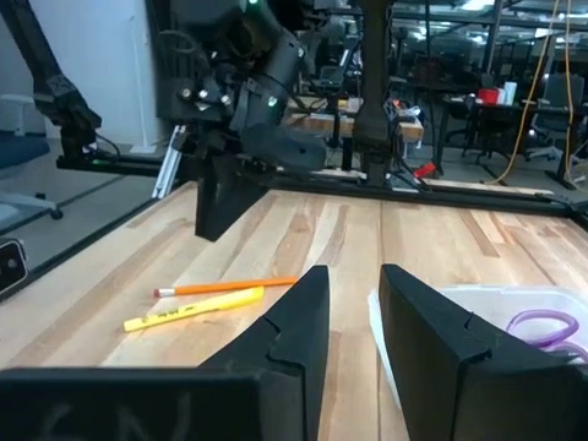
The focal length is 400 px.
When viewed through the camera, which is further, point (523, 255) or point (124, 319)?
point (523, 255)

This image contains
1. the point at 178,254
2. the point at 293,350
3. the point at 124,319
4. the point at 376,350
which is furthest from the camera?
the point at 178,254

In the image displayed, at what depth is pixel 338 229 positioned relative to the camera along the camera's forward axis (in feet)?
1.991

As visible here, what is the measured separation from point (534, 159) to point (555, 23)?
1288 millimetres

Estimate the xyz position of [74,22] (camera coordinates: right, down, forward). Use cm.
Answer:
(-190.2, -172.0, 358.1)

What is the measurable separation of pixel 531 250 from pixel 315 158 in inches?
16.47

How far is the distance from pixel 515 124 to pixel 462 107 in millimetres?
498

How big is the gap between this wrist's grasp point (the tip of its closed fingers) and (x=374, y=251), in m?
0.444

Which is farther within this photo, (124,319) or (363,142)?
(363,142)

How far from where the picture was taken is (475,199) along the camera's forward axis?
73.2 centimetres

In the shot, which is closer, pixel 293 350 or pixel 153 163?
pixel 293 350

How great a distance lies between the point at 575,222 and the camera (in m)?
0.670

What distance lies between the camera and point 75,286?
0.437 m

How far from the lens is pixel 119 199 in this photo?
79.9cm

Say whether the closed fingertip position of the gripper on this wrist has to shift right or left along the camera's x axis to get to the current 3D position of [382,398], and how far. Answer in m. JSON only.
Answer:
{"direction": "right", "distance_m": 0.049}

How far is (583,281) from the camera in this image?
0.476 m

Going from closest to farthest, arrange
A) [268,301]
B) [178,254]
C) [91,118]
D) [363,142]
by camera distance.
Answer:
[268,301]
[178,254]
[363,142]
[91,118]

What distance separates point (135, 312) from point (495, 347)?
0.388 m

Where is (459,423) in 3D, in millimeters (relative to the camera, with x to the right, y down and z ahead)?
(26, 32, 61)

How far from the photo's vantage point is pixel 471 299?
1.390ft

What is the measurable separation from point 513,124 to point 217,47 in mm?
3786

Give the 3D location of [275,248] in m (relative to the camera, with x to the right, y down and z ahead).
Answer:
(-0.024, 0.037, 0.540)

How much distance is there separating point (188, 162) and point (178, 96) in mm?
483

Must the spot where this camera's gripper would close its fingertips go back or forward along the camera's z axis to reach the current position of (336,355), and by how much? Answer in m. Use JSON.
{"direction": "forward", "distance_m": 0.236}

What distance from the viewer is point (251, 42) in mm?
327

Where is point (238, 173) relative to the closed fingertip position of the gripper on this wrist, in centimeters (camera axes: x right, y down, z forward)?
(-6.7, -5.9, 24.4)

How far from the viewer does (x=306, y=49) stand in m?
0.382
